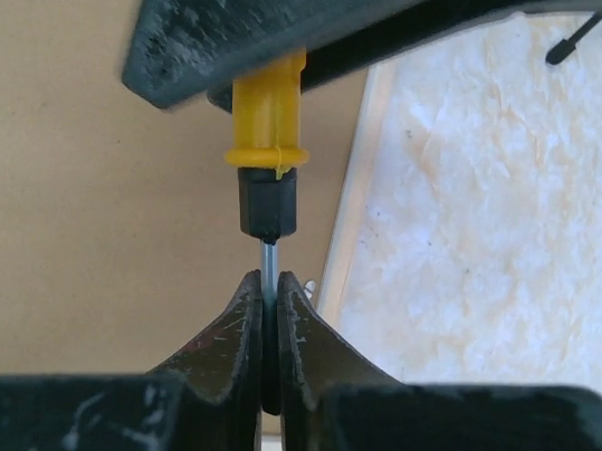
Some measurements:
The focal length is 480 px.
sensor-to-point (491, 156) distance (cm)	40.9
point (590, 222) camera depth (cm)	46.9
estimated depth of point (89, 161) (cm)	26.3
nearer of point (229, 325) and point (422, 59)	point (229, 325)
